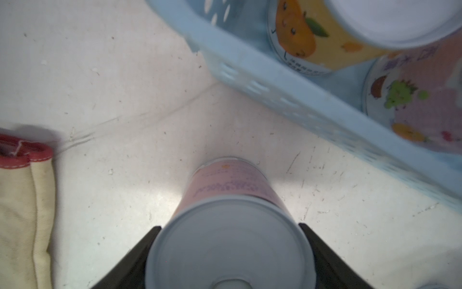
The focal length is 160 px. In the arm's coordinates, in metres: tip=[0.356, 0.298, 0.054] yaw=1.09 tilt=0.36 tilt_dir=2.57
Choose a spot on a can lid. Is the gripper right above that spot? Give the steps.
Can lid: pixel (233, 243)
Where the gripper would land: (229, 233)
Offset right in the image ≈ 0.001 m
Offset up in the image ≈ 0.012 m (measured in the arm's xy plane; from this camera angle, the point appears below the landing spot)
Image right, in the arm's axes = (cos(yaw), sin(yaw)) = (cos(1.09), sin(1.09)) = (0.462, 0.887)
Image up, in the arm's axes = (-sin(yaw), cos(yaw)) = (-0.887, 0.462)
Move = offset right · image right + offset up · image up = 0.001 · (0.462, 0.887) + 0.012 · (-0.887, 0.462) = (-0.010, 0.006) m
Goal = tip + move = (0.356, 0.298) + (-0.010, 0.006) = (0.346, 0.304) m
Length of the move = √((-0.010)² + 0.006²) = 0.012 m
Lined up (within 0.02 m)? 0.012 < 0.02, so yes
